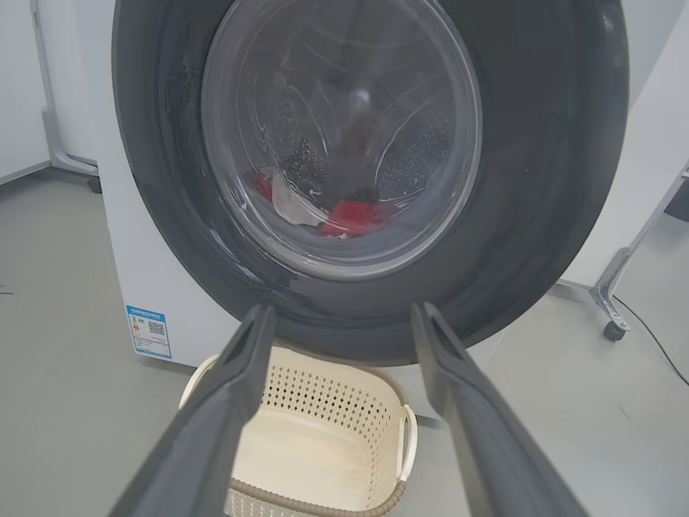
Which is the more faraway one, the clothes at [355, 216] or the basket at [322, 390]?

the basket

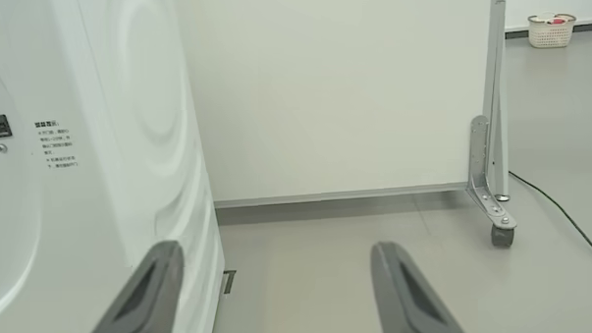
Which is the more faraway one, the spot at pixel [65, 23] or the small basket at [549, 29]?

the small basket at [549, 29]

